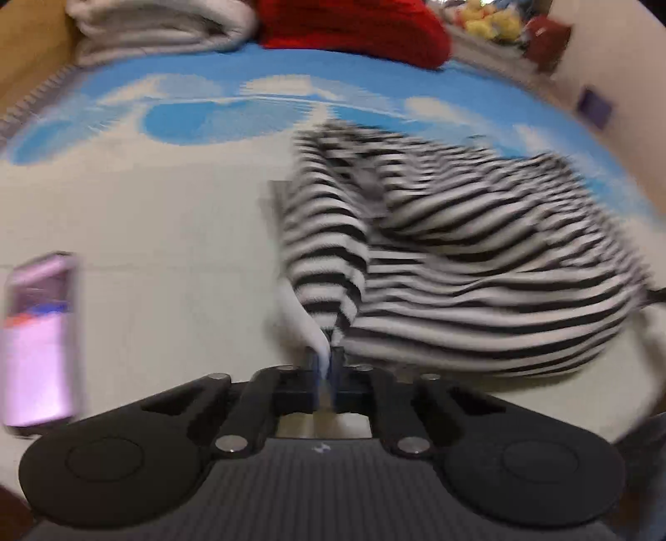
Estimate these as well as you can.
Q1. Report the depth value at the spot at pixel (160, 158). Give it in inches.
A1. 11.9 inches.

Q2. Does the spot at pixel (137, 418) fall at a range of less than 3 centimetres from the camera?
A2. No.

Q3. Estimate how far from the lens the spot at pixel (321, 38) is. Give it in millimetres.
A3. 675 millimetres.

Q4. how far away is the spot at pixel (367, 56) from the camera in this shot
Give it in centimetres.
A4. 72.5 centimetres.

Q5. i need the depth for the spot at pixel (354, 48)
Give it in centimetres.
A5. 71.0 centimetres.

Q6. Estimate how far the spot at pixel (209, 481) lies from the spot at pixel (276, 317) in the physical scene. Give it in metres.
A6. 0.165 metres.

